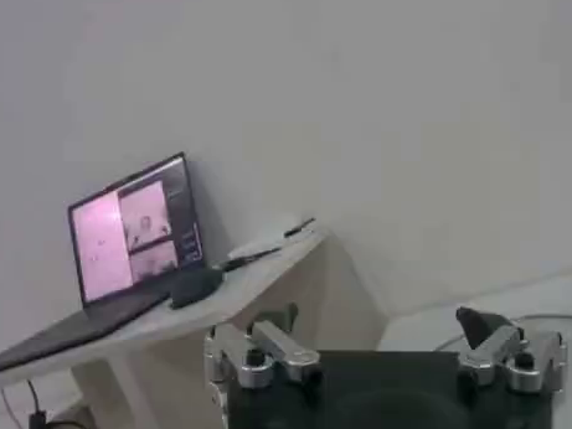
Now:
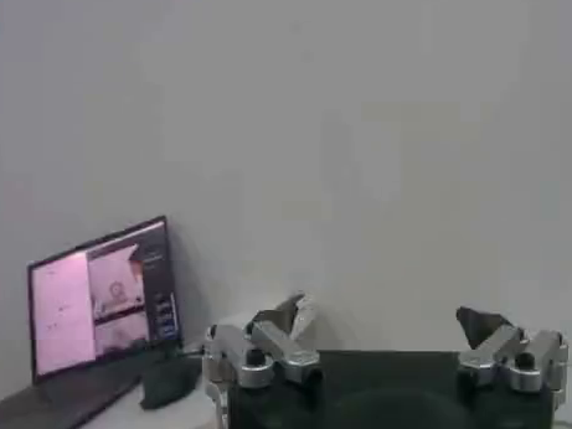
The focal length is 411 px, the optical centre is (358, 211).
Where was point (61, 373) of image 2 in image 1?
[105, 298]
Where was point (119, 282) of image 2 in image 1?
[147, 216]
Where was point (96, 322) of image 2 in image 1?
[130, 253]
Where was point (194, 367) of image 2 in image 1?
[215, 277]
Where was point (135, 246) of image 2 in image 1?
[159, 182]
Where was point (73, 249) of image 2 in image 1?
[105, 190]
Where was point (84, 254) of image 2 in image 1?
[115, 193]
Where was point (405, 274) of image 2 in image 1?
[408, 194]
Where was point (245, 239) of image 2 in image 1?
[257, 170]
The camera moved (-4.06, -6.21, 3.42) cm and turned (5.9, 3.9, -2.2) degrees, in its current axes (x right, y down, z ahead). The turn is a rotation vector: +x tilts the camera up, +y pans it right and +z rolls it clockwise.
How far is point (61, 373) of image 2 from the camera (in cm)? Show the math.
Match in image 1: (105, 298)
Lens distortion: small
Without the rotation = (105, 298) rotated by (-5.9, -3.9, 2.2) degrees = (53, 337)
Shift in y = 337 - 373 = -36 px
Pixels from centre = 337 - 211 = 126 px
Depth = (focal length × move down - pixels from centre × move ahead) / shift = (411 × (-6.21) - 126 × 3.42) / (-36) = (-2552.31 - 430.92) / (-36) = -2983.23 / (-36) = 82.9 cm
